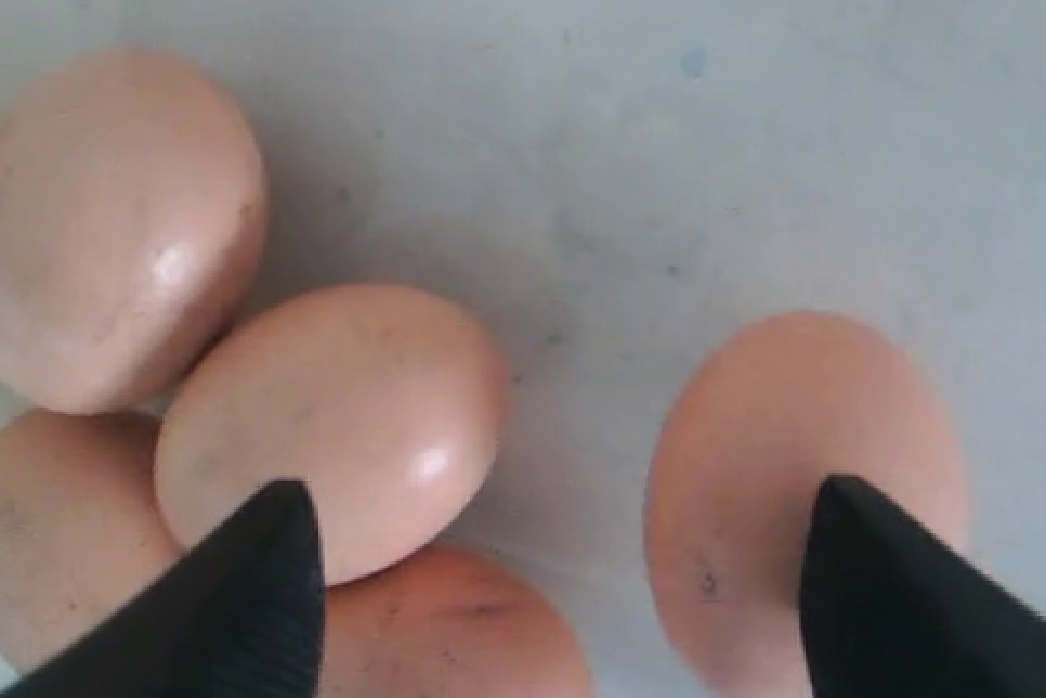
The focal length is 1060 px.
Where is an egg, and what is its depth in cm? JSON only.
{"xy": [811, 395], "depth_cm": 13.1}
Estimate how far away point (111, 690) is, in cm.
7.7
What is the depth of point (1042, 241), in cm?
15.7
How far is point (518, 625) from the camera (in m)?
0.16
